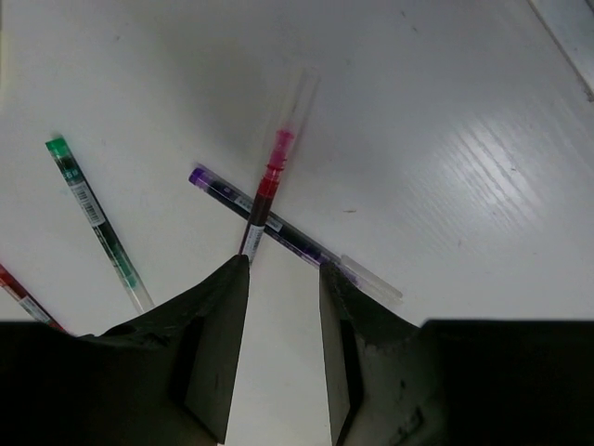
- Need depth of the spot at x=187, y=274 from the camera. I need it in mm. Tell me briefly.
- 255 millimeters, roughly.
- how far past the red pen near x=270, y=186 is the spot at x=20, y=254, depth-wise
I need it in mm. Tell me briefly.
- Approximately 113 millimeters.
- Straight-line distance, the purple pen near x=279, y=228 to the green pen near x=94, y=218 (mm)? Answer in a sentence.
- I'd say 129 millimeters.
